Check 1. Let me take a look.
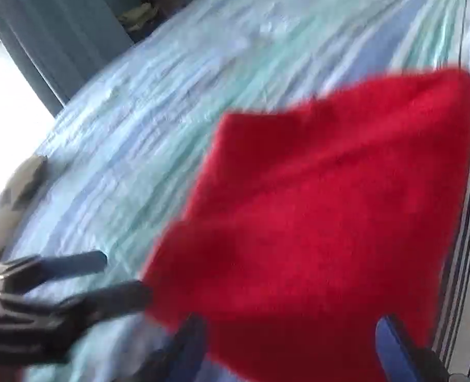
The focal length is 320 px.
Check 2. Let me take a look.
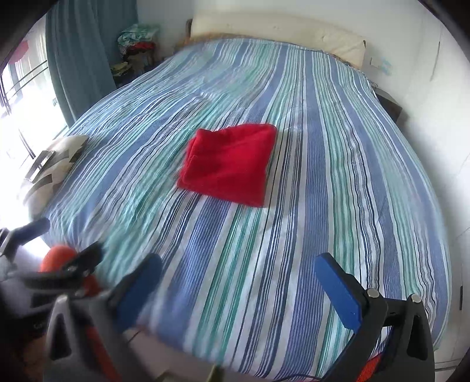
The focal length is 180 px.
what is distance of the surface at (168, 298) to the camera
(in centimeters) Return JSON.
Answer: {"result_cm": 25}
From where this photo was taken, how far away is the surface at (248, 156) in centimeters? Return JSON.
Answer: {"result_cm": 44}
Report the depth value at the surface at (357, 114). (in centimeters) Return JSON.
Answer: {"result_cm": 65}
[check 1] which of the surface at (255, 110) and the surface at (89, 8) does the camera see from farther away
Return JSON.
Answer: {"result": "surface at (89, 8)"}
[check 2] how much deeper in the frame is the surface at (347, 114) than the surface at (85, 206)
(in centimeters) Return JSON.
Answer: {"result_cm": 28}
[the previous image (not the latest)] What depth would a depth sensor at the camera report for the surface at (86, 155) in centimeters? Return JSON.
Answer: {"result_cm": 53}
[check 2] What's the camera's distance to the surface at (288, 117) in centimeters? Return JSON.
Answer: {"result_cm": 57}
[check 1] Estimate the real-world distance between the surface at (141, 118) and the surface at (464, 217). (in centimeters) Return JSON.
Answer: {"result_cm": 47}
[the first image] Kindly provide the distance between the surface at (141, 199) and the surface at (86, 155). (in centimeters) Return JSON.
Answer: {"result_cm": 28}
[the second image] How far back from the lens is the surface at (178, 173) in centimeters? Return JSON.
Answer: {"result_cm": 42}
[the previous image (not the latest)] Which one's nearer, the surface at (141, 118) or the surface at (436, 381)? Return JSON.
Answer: {"result": "surface at (436, 381)"}
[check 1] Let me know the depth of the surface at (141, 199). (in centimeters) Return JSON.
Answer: {"result_cm": 32}
